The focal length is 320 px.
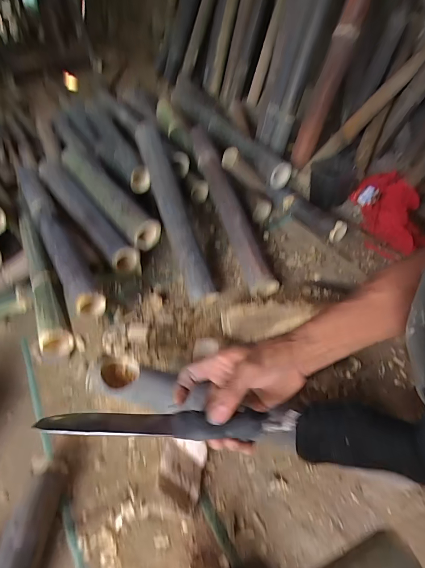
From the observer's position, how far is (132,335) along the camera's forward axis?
2.411ft

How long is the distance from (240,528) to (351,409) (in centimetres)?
24.7

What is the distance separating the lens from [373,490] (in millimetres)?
510

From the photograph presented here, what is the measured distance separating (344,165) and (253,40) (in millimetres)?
1191

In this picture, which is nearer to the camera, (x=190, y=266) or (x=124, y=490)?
(x=124, y=490)

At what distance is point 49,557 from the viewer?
0.49 m

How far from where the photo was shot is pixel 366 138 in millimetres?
1082

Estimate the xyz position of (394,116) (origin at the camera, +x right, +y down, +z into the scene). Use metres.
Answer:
(0.630, -0.579, 1.116)

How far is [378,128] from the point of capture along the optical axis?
110.6 centimetres

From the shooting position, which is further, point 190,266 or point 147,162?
point 147,162

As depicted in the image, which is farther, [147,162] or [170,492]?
[147,162]

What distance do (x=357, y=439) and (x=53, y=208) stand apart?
880 mm

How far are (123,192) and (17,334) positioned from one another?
0.46m

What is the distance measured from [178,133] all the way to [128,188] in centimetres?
42.9

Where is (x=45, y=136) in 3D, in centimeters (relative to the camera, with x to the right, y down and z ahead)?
(-59.4, -52.1, 114.0)

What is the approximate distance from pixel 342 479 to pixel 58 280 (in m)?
0.66

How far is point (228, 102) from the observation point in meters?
1.67

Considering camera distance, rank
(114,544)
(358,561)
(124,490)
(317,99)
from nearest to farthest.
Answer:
(358,561) → (114,544) → (124,490) → (317,99)

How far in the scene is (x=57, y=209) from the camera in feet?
2.88

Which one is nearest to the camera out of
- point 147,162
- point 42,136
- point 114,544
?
point 114,544

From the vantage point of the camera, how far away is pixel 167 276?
2.883 feet

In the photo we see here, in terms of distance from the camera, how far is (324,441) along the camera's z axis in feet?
1.52

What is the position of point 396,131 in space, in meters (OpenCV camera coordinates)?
(0.657, -0.543, 1.145)
